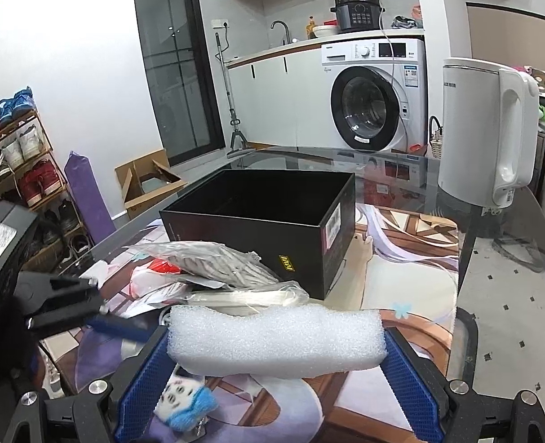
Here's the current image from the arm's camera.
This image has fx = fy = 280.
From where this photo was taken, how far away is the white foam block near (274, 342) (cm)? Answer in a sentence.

The depth of the white foam block near (274, 342) is 9.8 cm.

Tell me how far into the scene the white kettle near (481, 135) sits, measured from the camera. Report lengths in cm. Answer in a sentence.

From the lens, the white kettle near (481, 135) is about 29.8 cm away.

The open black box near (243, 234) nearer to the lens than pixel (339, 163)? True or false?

True

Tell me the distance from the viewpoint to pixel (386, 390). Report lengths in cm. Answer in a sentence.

Pixel (386, 390) sits 14.6 cm from the camera.

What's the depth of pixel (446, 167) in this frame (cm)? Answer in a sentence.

The estimated depth of pixel (446, 167) from the camera is 38.5 cm.

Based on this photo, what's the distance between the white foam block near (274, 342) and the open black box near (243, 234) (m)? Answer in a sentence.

The real-world distance between the white foam block near (274, 342) and the open black box near (243, 234) is approximately 0.146 m.

